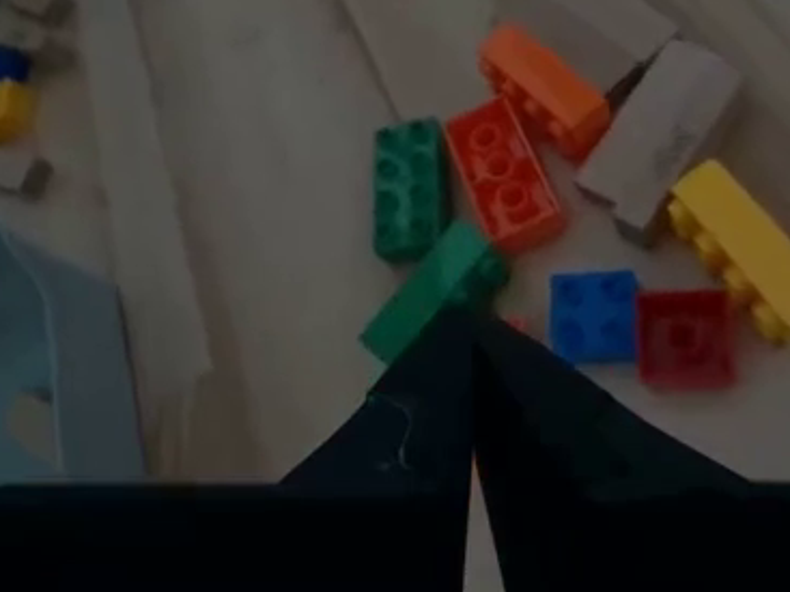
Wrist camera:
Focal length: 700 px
> I'm trying to figure out the layout here. Is the yellow brick at column 750, row 252 on the left or the right of the orange brick at column 528, row 74 in the photo?
right
> Do the gripper's fingertips sit more than 0.07 metres away from the blue brick at column 590, row 296, measured in a straight line? (Y/N)
Y
> Is the hand placed to the right of the tan wooden block at column 664, row 136? (Y/N)
N
> Would a 0.09 metres advance along the gripper axis move the fingertips beyond the level of the orange brick at column 528, row 74? (Y/N)
N
> Up or down: where is the tan wooden block at column 664, row 136 in the image relative to the yellow brick at column 750, row 252?
up
